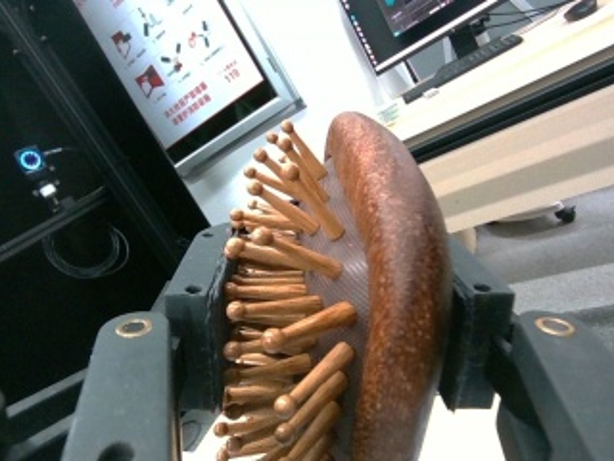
### In this picture, how far from the camera is the spot at (2, 385) in metres? A rough figure will do.
1.1 meters

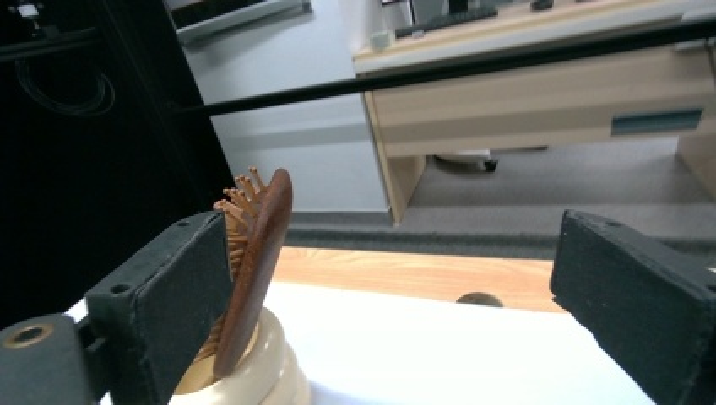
### In this picture, how far from the camera is the spot at (527, 350) in metres? A rough figure will do.
0.3 meters

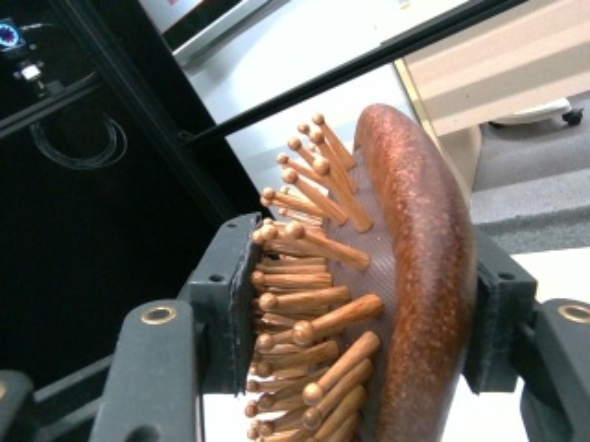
### In this picture, how far from the camera is the spot at (353, 111) in metres? A rough figure will do.
1.4 meters

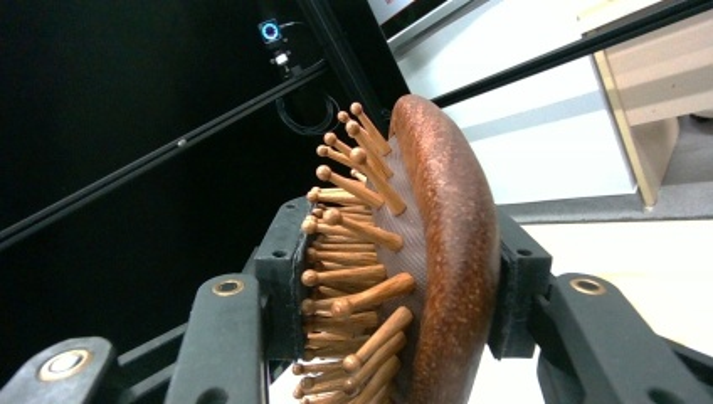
### In this picture, how far from the camera is the spot at (374, 46) in metres? A rough figure will do.
1.4 meters

